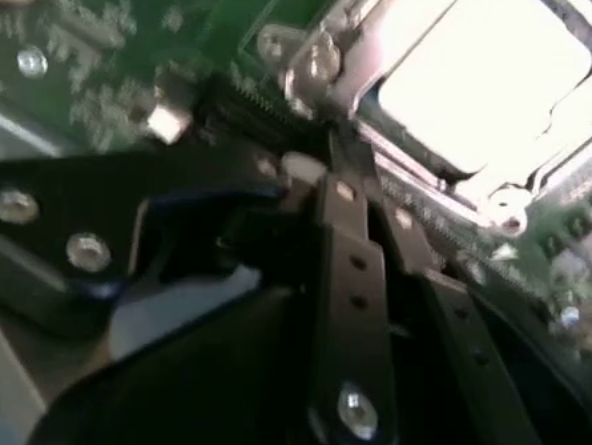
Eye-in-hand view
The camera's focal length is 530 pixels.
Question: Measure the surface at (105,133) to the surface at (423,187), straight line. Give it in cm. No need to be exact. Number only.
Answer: 10

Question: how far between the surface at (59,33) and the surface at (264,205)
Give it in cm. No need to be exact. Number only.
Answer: 8

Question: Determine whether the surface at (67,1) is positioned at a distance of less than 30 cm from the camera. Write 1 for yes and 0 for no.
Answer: 1

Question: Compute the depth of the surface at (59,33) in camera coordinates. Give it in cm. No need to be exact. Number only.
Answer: 14

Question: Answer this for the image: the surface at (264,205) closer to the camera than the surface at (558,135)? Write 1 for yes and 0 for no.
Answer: 1

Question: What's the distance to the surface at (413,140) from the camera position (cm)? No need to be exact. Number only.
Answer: 15

